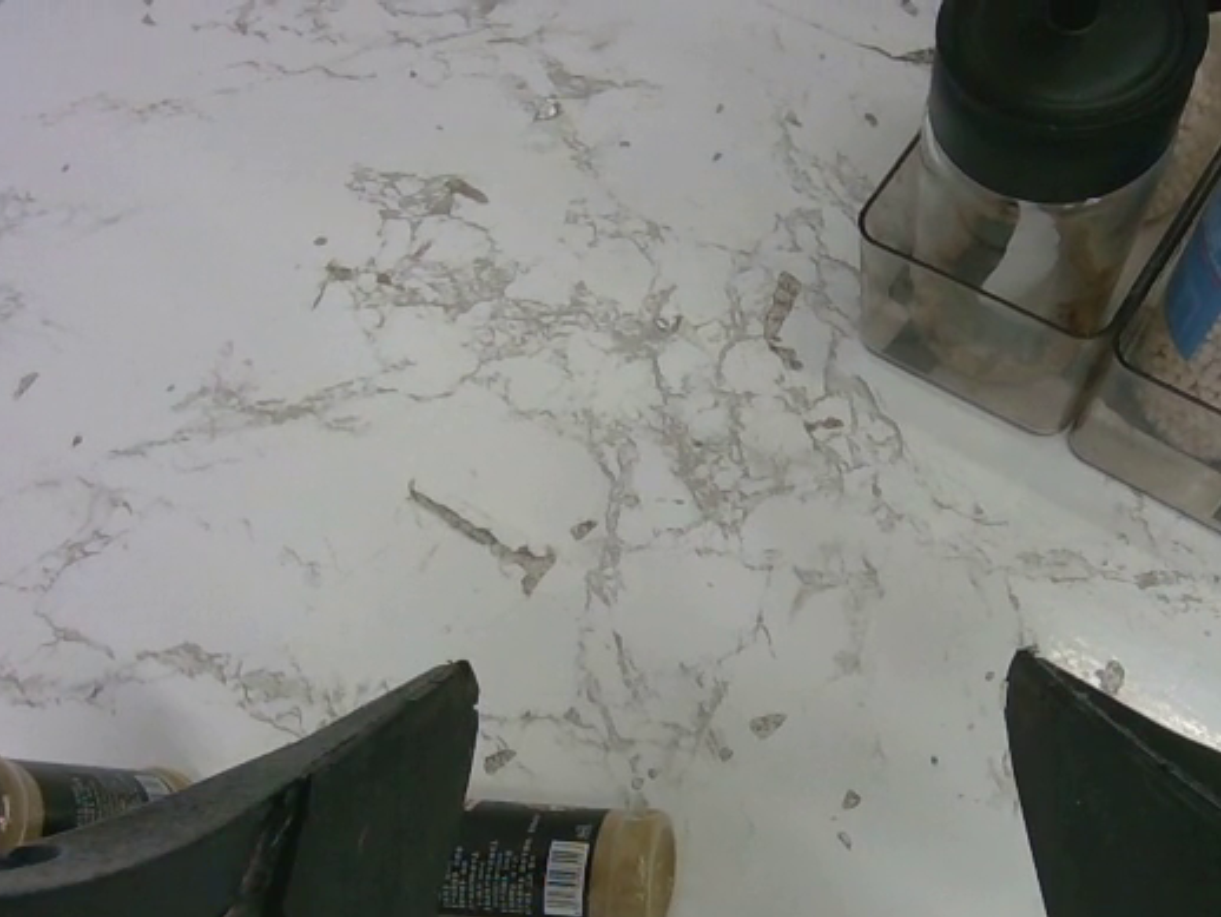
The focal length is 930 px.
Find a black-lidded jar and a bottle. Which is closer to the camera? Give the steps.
Black-lidded jar: pixel (1057, 95), depth: about 20.5 cm
Bottle: pixel (533, 871), depth: about 24.3 cm
Depths: 20.5 < 24.3
Closer to the camera: black-lidded jar
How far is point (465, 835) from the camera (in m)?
0.250
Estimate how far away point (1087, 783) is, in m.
0.113
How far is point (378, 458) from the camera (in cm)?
32.8
